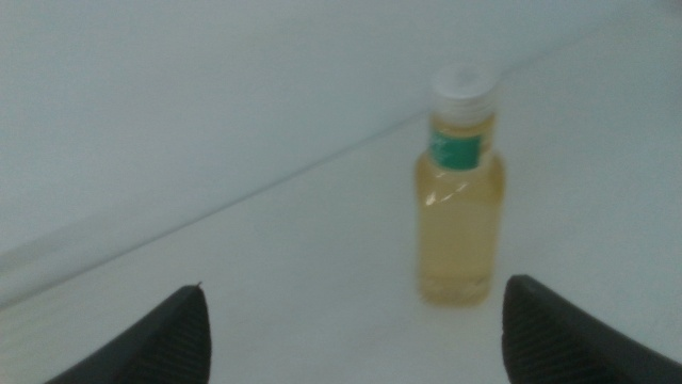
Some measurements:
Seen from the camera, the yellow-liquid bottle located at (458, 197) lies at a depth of 0.326 m.
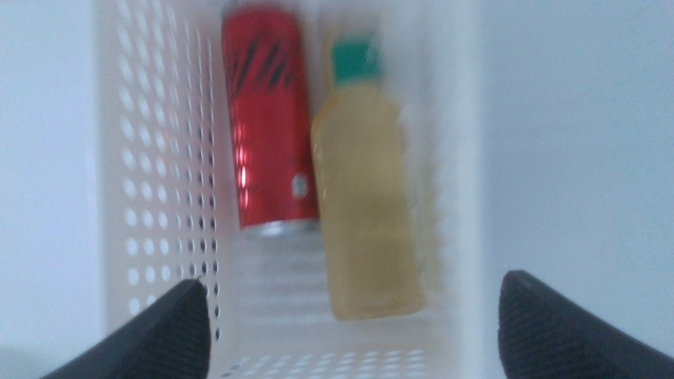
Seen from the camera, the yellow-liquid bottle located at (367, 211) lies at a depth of 0.273 m.
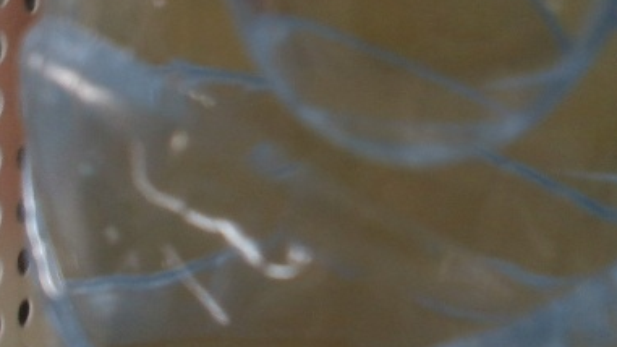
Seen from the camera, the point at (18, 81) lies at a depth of 0.257 m.
